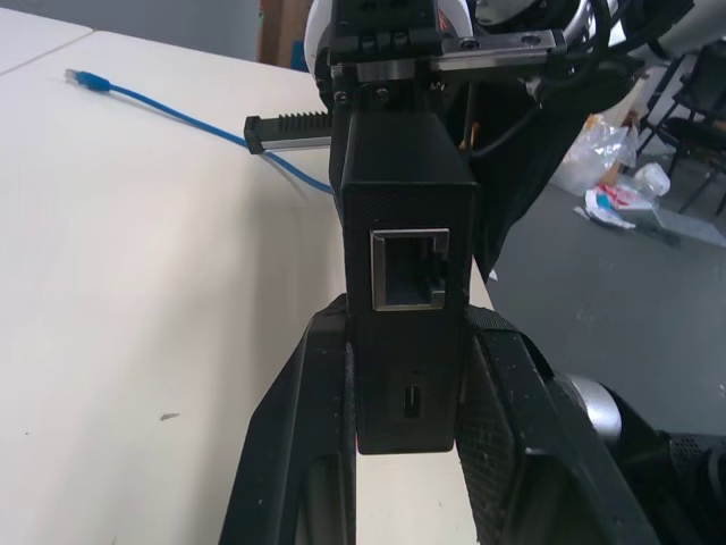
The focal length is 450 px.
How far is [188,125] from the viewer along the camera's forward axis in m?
0.38

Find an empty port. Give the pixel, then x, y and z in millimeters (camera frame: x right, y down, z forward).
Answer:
(408, 268), at (8, -1, 76)

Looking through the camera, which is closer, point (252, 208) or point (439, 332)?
point (439, 332)

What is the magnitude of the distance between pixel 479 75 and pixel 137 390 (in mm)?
179

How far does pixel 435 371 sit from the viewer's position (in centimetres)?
8.2

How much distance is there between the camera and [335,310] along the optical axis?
0.290 ft

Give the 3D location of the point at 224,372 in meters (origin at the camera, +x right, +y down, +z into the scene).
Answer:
(-0.063, 0.045, 0.201)

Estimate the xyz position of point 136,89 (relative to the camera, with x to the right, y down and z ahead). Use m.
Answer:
(-0.212, -0.173, 0.414)

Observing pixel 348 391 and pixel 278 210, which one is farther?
pixel 278 210

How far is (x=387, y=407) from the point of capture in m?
0.09

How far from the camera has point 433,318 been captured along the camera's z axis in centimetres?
7.9

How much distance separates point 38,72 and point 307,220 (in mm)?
305

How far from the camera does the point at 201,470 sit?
0.17 metres

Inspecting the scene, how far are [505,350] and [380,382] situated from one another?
2.4 cm

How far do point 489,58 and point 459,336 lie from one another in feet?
0.35

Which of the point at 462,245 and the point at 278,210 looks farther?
the point at 278,210

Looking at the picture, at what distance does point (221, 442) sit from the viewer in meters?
0.18

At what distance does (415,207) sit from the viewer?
74 millimetres
